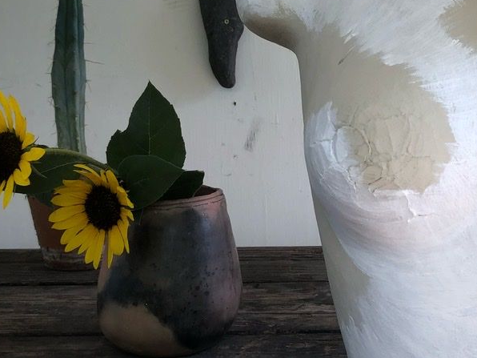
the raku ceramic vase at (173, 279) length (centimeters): 16
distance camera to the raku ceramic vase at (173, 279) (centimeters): 86
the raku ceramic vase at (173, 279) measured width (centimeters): 11
